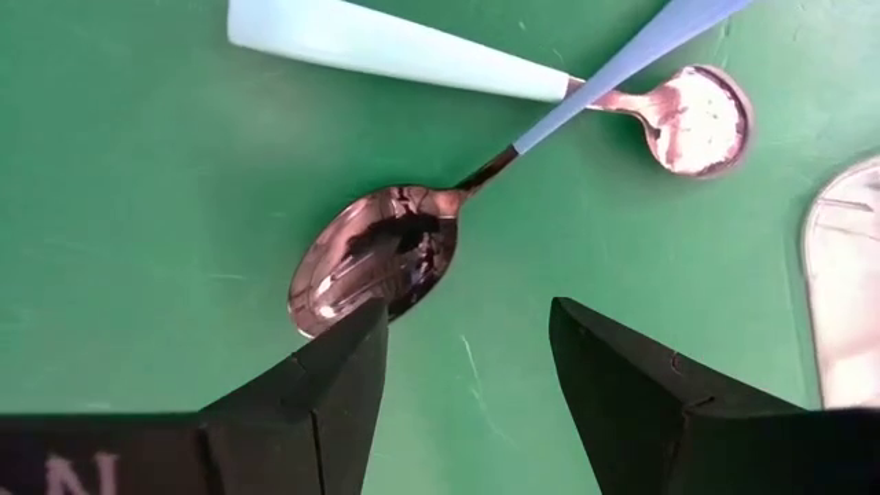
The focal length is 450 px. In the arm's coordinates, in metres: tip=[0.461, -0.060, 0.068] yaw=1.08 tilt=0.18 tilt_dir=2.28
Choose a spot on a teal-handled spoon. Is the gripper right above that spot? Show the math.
Teal-handled spoon: at (480, 69)
Where the gripper would land: (454, 260)
Error right in the image ~ 0.006 m
Error up in the image ~ 0.067 m
Image right, in the arm's axes = (cos(yaw), sin(yaw)) = (cos(1.08), sin(1.08)) = (0.471, 0.882)
Image up, in the arm's axes = (-sin(yaw), cos(yaw)) = (-0.882, 0.471)
Move = error right * image right + error up * image up = 0.006 * (0.471, 0.882) + 0.067 * (-0.882, 0.471) = (-0.056, 0.037) m
Goal = tip + move = (0.461, -0.060) + (-0.056, 0.037) = (0.405, -0.023) m
Length of the move = sqrt((-0.056)**2 + 0.037**2) = 0.067 m
Lined up (within 0.02 m)? 0.067 >= 0.02, so no
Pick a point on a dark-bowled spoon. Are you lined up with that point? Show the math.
Dark-bowled spoon: at (378, 268)
Where the gripper would land: (454, 260)
Error right in the image ~ -0.028 m
Error up in the image ~ 0.003 m
Image right, in the arm's axes = (cos(yaw), sin(yaw)) = (cos(1.08), sin(1.08)) = (0.471, 0.882)
Image up, in the arm's axes = (-sin(yaw), cos(yaw)) = (-0.882, 0.471)
Move = error right * image right + error up * image up = -0.028 * (0.471, 0.882) + 0.003 * (-0.882, 0.471) = (-0.016, -0.023) m
Goal = tip + move = (0.461, -0.060) + (-0.016, -0.023) = (0.445, -0.083) m
Length of the move = sqrt((-0.016)**2 + (-0.023)**2) = 0.028 m
Lined up (within 0.02 m)? 0.028 >= 0.02, so no
